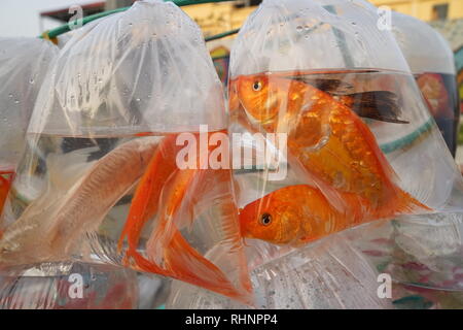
depth of the orange goldfish located at [324, 135]
I need it in centimeters. Number only. -> 32.3
How far from point [274, 220] is the orange goldfish located at [324, 135]? I need it in centimeters. Number only. -> 5.6
What's the z-distance of point [274, 220] from the camera? I need it in centimeters. Number only. -> 32.0
distance point [138, 185] and point [323, 202]
I need it in centimeters. Number only. -> 10.6
